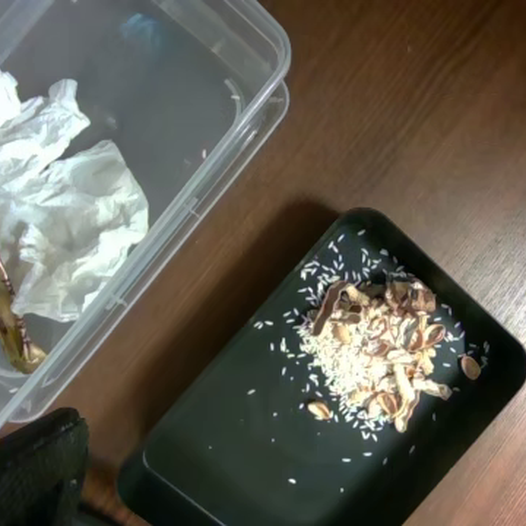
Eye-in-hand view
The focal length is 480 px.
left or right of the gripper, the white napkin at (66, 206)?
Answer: left
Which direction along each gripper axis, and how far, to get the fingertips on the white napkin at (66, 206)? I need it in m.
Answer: left 0.169 meters / down 0.029 meters / forward 0.237 meters
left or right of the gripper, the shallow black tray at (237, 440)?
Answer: left
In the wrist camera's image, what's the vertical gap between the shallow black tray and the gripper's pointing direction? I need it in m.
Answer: down 0.209 meters
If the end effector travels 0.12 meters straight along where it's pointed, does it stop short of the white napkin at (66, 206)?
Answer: yep
